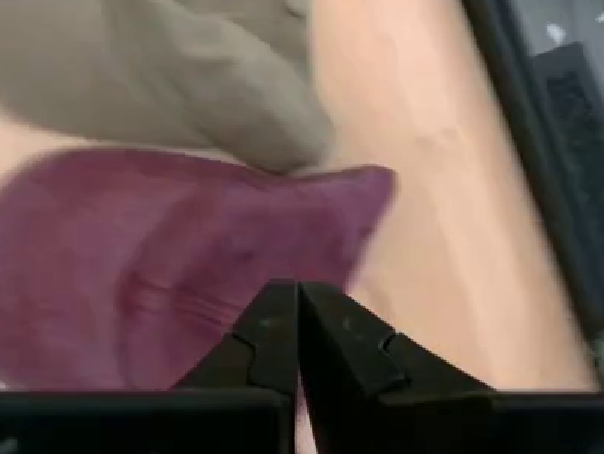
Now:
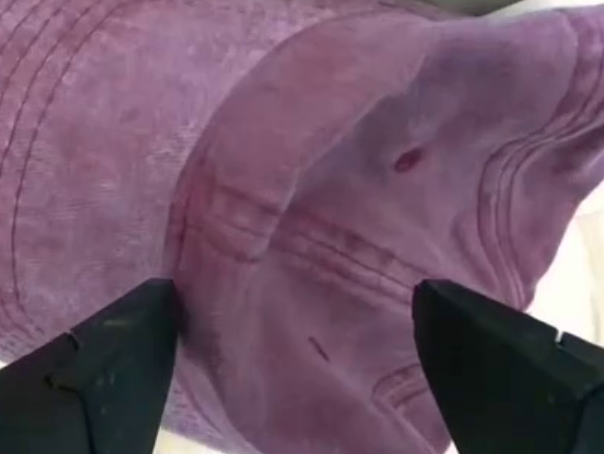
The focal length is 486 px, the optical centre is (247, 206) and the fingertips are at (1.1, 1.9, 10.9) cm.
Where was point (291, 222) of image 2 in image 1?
[181, 296]
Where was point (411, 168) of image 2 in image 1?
[250, 260]
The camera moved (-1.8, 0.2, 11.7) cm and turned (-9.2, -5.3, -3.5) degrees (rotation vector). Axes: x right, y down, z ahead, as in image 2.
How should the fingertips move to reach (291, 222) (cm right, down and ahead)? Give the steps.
Match in image 1: (181, 296)
Lens distortion: small
Corrected for the turn = (181, 296) rotated by (9.2, 5.3, 3.5) degrees = (224, 214)
Shift in x = 224 - 291 = -67 px
Pixels from centre = 224 - 247 = -23 px
Depth = (focal length · move right - pixels from centre · move ahead) / shift = (486 · (-1.8) - (-23) · 11.7) / (-67) = (-874.8 - (-269.1)) / (-67) = -605.7 / (-67) = 9.0 cm
Right of the camera = (x - centre x) · depth / focal length = (291 - 247) · 9.0 / 486 = 0.8 cm
Down from the camera = (y - centre y) · depth / focal length = (222 - 206) · 9.0 / 486 = 0.3 cm
Offset = (right, down, depth) - fingertips = (0.8, 0.3, 9.0) - (1.1, 1.9, 10.9) = (-0.3, -1.6, -1.9) cm
Between the fingers? no
